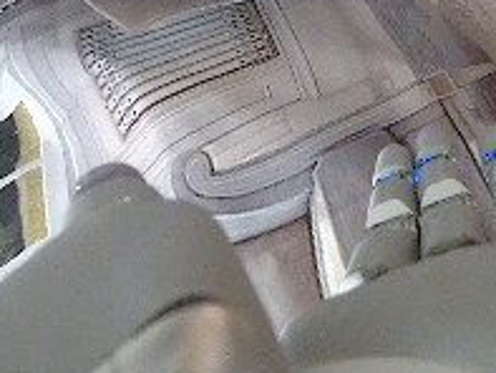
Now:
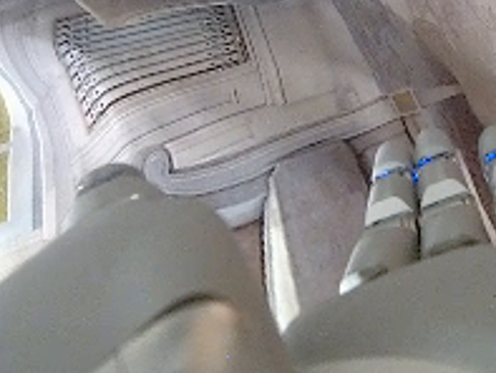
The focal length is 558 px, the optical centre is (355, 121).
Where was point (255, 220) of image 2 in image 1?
[302, 215]
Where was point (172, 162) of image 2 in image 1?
[213, 164]
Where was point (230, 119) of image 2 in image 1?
[267, 116]
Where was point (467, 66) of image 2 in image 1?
out of view
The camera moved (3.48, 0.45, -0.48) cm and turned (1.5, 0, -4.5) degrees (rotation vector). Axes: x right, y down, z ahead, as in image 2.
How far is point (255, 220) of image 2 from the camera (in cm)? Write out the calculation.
Same point in image 1: (302, 215)
Lens distortion: small, but non-square pixels can throw off triangulation
Depth: about 48.1 cm
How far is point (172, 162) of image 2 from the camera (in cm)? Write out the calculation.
Same point in image 1: (213, 164)
Lens distortion: small
Corrected for the turn = (213, 164) rotated by (-1.5, 0, 4.5) degrees = (209, 167)
Parallax in x = 209 - 172 = 37 px
Pixels from centre = 209 - 355 = -146 px
Depth = (focal length * move right - pixels from centre * move ahead) / parallax = (558 * 3.48 - (-146) * (-0.48)) / 37 = (1941.84 - 70.08) / 37 = 1871.76 / 37 = 50.6 cm
